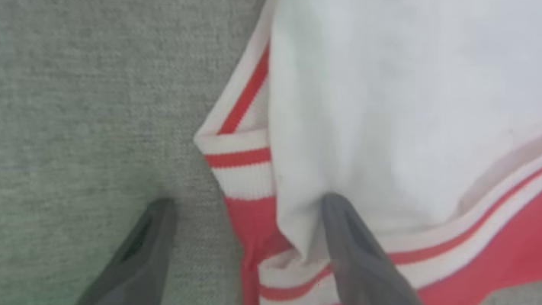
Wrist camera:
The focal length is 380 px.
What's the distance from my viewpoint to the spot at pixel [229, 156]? Approximately 9.6 cm
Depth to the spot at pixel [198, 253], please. Approximately 9.7 cm
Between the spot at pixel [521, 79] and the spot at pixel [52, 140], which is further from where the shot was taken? The spot at pixel [521, 79]
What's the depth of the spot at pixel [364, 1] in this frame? Approximately 9.7 cm
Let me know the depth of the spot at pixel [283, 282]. Approximately 10.1 cm
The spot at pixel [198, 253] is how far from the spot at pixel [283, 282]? Approximately 2.5 cm
